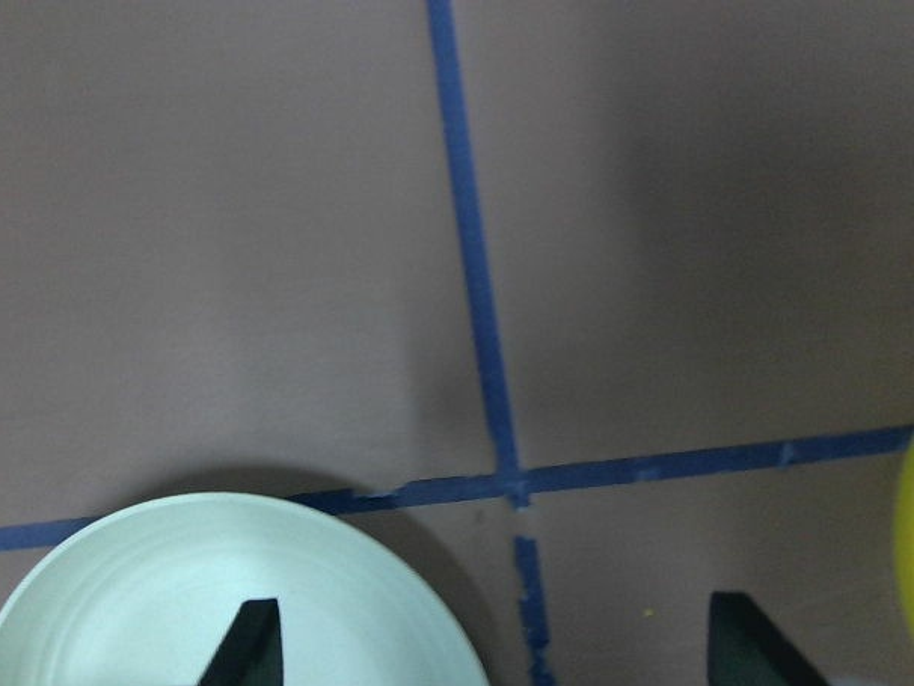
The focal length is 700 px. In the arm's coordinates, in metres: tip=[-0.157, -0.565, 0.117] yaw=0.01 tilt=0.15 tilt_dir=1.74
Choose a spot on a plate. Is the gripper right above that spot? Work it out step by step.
Plate: pixel (121, 617)
Where the gripper would land: (477, 519)
Offset right in the image ≈ -0.143 m
Offset up in the image ≈ -0.038 m
Image right, in the arm's axes = (cos(yaw), sin(yaw)) = (cos(0.01), sin(0.01)) = (1.000, 0.010)
Image up, in the arm's axes = (-sin(yaw), cos(yaw)) = (-0.010, 1.000)
Move = offset right · image right + offset up · image up = -0.143 · (1.000, 0.010) + (-0.038) · (-0.010, 1.000) = (-0.143, -0.039) m
Target = tip + move = (-0.157, -0.565) + (-0.143, -0.039) = (-0.300, -0.604) m
Length of the move = √((-0.143)² + (-0.039)²) = 0.148 m
Lined up (within 0.02 m)? 0.148 ≥ 0.02, so no
